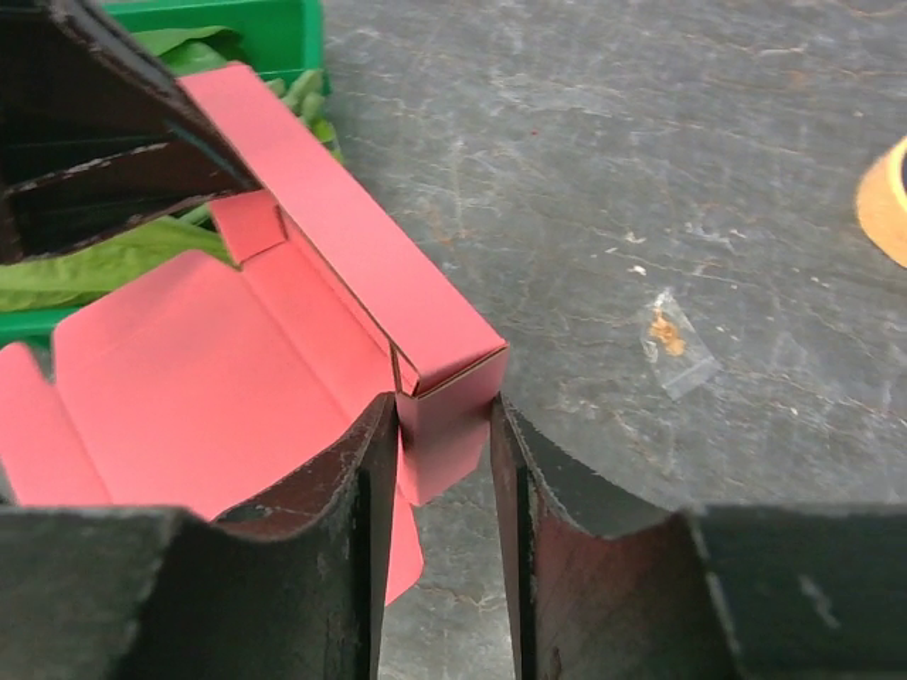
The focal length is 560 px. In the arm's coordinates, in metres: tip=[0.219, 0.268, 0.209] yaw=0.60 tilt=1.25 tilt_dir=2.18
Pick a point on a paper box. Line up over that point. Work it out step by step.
Paper box: pixel (209, 376)
Where the gripper would land: (442, 408)
Gap right in the image ≈ -0.087 m
Gap up in the image ≈ 0.025 m
Image right, in the arm's axes = (cos(yaw), sin(yaw)) = (cos(0.60), sin(0.60)) = (0.825, 0.565)
Image up, in the arm's axes = (-sin(yaw), cos(yaw)) = (-0.565, 0.825)
Move = gap right * image right + gap up * image up = -0.087 * (0.825, 0.565) + 0.025 * (-0.565, 0.825) = (-0.086, -0.029) m
New position = tip + move = (0.219, 0.268) + (-0.086, -0.029) = (0.133, 0.239) m
Distance to move = sqrt((-0.086)^2 + (-0.029)^2) = 0.091 m
Lined up already (within 0.02 m)? 0.091 >= 0.02, so no
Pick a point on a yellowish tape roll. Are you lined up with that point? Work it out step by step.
Yellowish tape roll: pixel (880, 194)
Where the gripper would land: (442, 408)
Gap right in the image ≈ 0.281 m
Gap up in the image ≈ 0.179 m
Image right, in the arm's axes = (cos(yaw), sin(yaw)) = (cos(0.60), sin(0.60)) = (0.825, 0.565)
Image up, in the arm's axes = (-sin(yaw), cos(yaw)) = (-0.565, 0.825)
Move = gap right * image right + gap up * image up = 0.281 * (0.825, 0.565) + 0.179 * (-0.565, 0.825) = (0.131, 0.306) m
New position = tip + move = (0.219, 0.268) + (0.131, 0.306) = (0.350, 0.574) m
Distance to move = sqrt(0.131^2 + 0.306^2) = 0.333 m
Lined up (within 0.02 m)? 0.333 >= 0.02, so no
